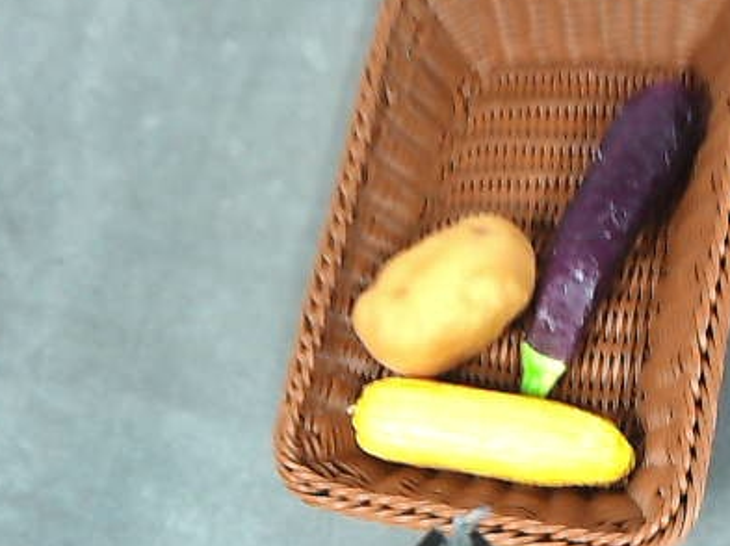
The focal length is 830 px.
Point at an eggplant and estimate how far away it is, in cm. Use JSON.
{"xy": [615, 221], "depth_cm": 39.6}
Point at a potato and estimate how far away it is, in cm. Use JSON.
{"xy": [444, 294], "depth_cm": 38.1}
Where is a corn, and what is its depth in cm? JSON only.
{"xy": [491, 429], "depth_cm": 38.0}
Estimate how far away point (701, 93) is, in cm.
42.7
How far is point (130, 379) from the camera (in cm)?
49.4
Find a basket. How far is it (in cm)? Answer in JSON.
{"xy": [701, 259], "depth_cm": 37.4}
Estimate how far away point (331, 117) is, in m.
0.502
